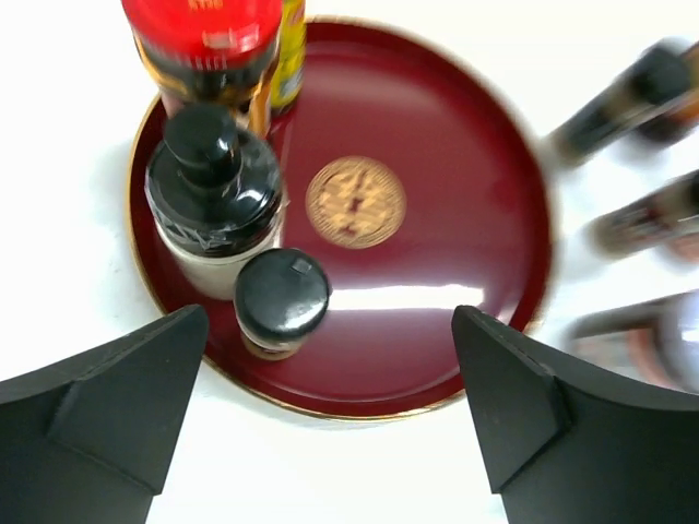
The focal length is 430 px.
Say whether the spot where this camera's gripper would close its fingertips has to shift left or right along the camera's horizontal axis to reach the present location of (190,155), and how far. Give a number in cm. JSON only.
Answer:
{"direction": "left", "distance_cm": 4.7}

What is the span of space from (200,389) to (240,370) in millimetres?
29

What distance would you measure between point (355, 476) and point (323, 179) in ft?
0.666

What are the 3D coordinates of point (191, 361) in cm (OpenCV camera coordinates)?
(-4.9, 3.1, 13.9)

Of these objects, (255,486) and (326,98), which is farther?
(326,98)

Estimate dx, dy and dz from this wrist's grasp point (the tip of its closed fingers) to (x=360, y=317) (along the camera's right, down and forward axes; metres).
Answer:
(0.018, 0.017, 0.141)

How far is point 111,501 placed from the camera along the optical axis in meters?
0.093

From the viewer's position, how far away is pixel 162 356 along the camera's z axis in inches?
4.64

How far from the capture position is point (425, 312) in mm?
300

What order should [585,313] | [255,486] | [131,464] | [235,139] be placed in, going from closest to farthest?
[131,464]
[235,139]
[255,486]
[585,313]

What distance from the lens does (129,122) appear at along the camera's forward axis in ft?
0.988

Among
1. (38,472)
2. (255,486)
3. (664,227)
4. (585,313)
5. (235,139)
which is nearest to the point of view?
(38,472)

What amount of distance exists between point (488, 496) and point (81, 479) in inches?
10.54

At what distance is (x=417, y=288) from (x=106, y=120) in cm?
25.1

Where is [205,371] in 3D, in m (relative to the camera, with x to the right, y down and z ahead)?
(-0.085, 0.065, 0.265)

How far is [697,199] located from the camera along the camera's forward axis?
0.267m

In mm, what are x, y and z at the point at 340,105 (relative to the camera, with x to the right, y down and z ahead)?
(-1, -129, 336)

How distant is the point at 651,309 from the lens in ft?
0.846

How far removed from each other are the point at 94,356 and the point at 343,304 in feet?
0.661

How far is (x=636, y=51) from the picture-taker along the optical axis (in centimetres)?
43.0

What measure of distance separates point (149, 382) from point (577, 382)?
0.325 feet

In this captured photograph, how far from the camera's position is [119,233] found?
27.8 centimetres

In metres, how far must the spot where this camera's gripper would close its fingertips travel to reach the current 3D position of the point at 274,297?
0.036

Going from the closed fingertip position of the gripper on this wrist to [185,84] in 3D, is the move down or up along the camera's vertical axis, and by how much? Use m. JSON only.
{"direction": "up", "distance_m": 0.098}

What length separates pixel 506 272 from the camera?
32.0cm

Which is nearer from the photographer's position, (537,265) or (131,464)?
(131,464)
